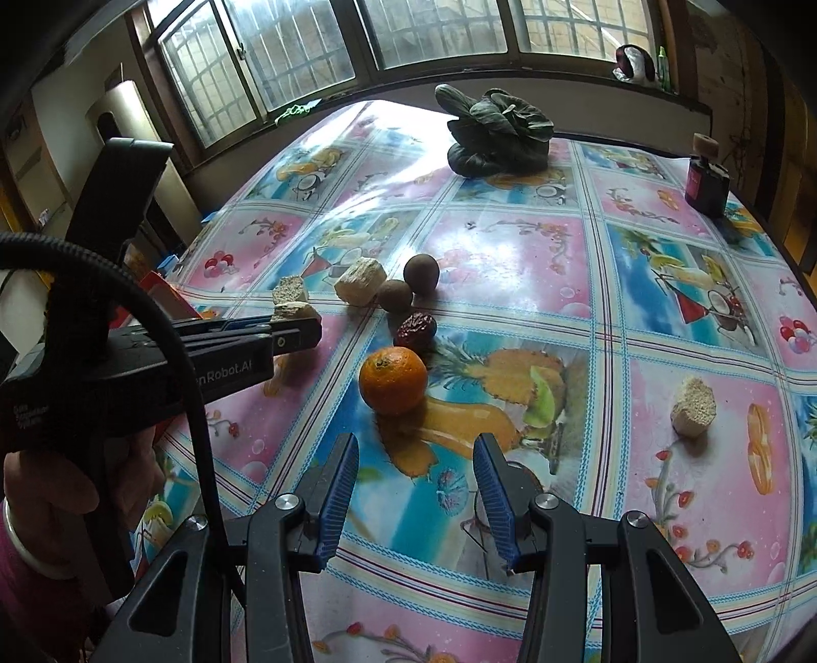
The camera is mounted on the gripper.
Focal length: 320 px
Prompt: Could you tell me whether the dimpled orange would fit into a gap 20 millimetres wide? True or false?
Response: False

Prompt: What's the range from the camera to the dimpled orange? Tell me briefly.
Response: I'd say 141 millimetres.

